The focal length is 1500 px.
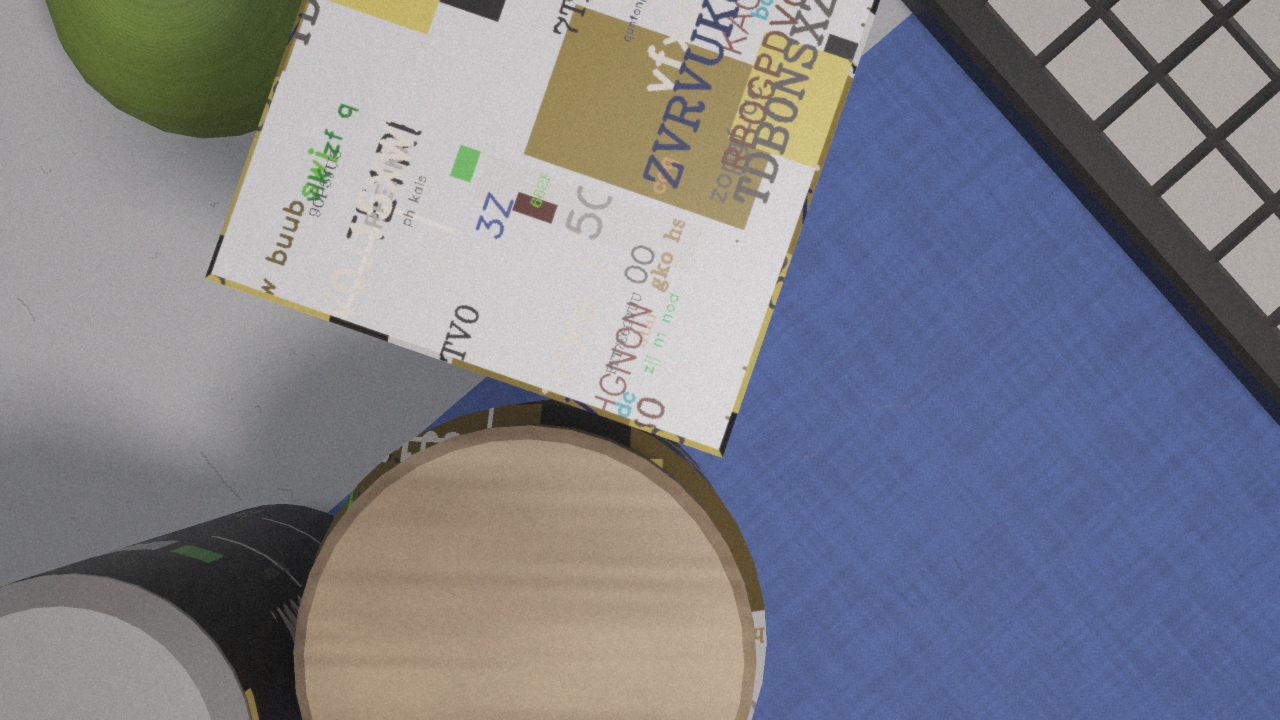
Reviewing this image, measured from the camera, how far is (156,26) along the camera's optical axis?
0.290 meters

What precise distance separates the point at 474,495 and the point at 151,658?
0.165ft

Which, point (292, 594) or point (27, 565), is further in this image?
point (27, 565)

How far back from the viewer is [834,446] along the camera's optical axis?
0.343m

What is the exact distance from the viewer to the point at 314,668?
222mm

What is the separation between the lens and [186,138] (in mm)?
345

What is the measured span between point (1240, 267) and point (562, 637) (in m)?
0.187

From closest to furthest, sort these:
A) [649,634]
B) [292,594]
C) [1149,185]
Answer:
[649,634] < [292,594] < [1149,185]

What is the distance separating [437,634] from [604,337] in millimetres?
68

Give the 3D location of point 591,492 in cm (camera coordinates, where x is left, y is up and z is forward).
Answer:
(0.7, -2.0, 22.2)

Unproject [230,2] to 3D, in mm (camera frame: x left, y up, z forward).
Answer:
(79, 69, 290)

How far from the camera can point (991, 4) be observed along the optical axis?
0.328 meters

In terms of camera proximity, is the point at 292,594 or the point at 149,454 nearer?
the point at 292,594

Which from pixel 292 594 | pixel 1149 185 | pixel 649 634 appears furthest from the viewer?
pixel 1149 185

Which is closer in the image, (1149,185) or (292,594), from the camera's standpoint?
(292,594)

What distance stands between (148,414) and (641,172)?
0.205 m

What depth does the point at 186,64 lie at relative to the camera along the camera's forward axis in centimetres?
29.4

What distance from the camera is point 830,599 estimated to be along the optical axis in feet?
1.125

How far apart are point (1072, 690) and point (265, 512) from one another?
18.5 centimetres

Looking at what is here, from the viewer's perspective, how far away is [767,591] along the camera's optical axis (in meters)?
0.343

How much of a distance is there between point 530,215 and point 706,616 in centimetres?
7.5

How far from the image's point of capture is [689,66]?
17.7 cm

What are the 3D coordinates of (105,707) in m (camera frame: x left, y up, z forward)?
(0.075, -0.048, 0.209)
